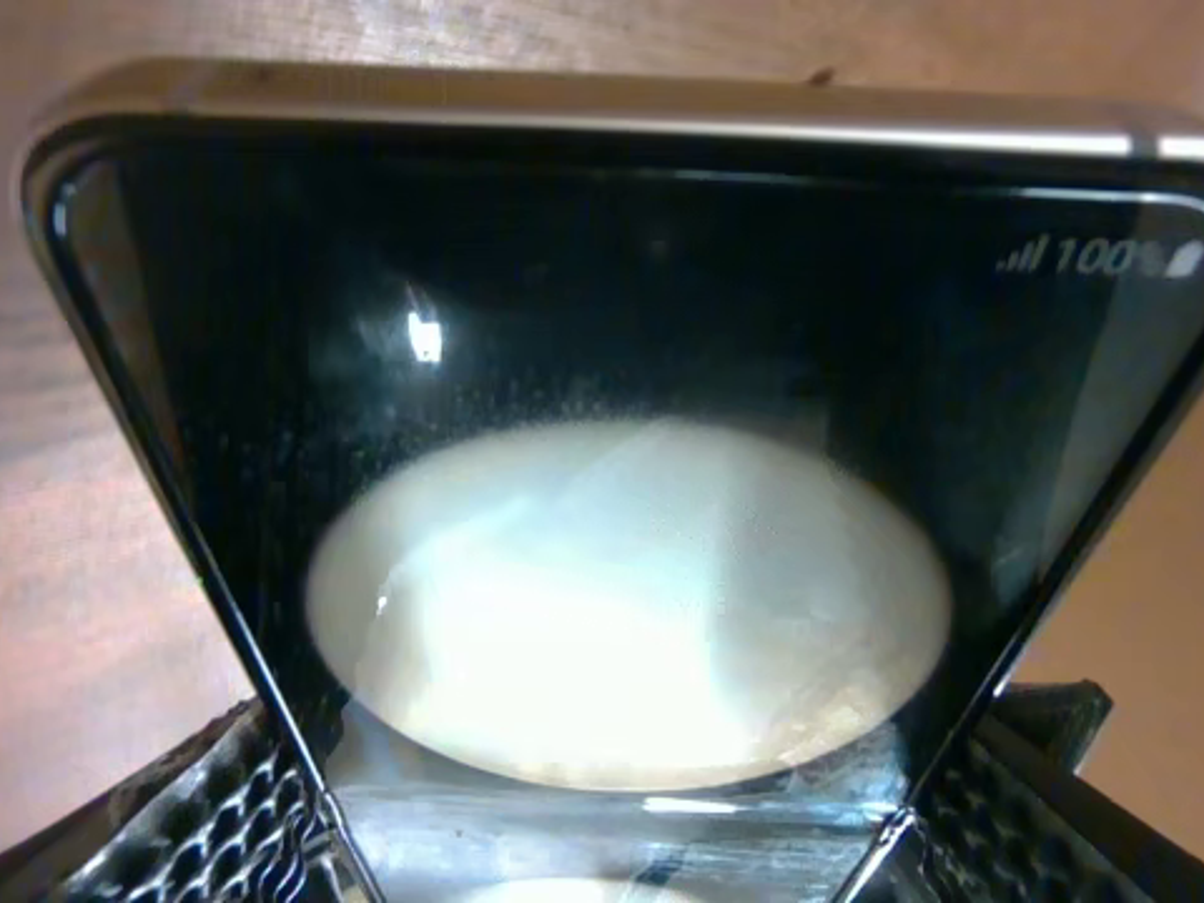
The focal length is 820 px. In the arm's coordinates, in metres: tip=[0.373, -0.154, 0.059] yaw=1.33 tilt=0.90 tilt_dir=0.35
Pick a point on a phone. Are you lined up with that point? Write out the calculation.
Phone: pixel (655, 387)
Spot straight below the gripper: (622, 740)
Error right in the picture ≈ 0.016 m
Error up in the picture ≈ 0.044 m
Picture right, in the arm's axes = (cos(yaw), sin(yaw)) = (cos(1.33), sin(1.33)) = (0.238, 0.971)
Picture up, in the arm's axes = (-sin(yaw), cos(yaw)) = (-0.971, 0.238)
Move = error right × picture right + error up × picture up = 0.016 × (0.238, 0.971) + 0.044 × (-0.971, 0.238) = (-0.039, 0.026) m
Target = tip + move = (0.373, -0.154) + (-0.039, 0.026) = (0.334, -0.128) m
Distance to move = √((-0.039)² + 0.026²) = 0.047 m
Lined up (within 0.02 m)? 0.047 ≥ 0.02, so no
